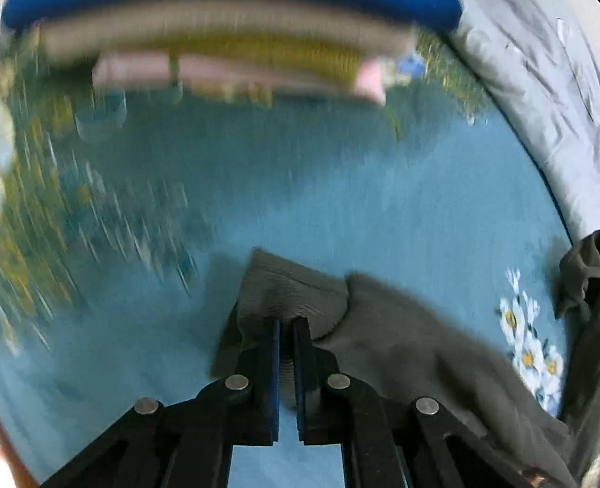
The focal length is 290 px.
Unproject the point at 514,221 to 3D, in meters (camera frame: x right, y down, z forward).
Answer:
(0.264, -0.030, 0.283)

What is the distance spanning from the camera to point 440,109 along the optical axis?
30.5cm

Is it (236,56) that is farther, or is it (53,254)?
(236,56)

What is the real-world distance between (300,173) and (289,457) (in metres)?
0.21

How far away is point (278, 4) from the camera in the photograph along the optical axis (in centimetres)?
14.4

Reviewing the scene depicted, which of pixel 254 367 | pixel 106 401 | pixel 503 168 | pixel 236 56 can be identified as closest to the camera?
pixel 254 367

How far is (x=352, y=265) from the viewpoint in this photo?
0.692ft

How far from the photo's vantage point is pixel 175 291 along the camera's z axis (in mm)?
175

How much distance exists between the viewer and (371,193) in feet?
0.77

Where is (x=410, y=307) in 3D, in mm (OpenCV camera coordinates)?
(82, 46, 199)

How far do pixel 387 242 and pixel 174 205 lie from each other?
0.539ft

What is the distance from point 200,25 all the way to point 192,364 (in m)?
0.24

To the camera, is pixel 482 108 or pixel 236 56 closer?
pixel 236 56

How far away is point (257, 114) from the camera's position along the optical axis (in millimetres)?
231

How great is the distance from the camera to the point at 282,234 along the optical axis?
0.670 ft

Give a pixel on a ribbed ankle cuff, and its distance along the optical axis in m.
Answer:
(292, 296), 0.170 m

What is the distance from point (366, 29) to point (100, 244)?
246 mm

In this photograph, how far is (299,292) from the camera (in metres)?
0.17
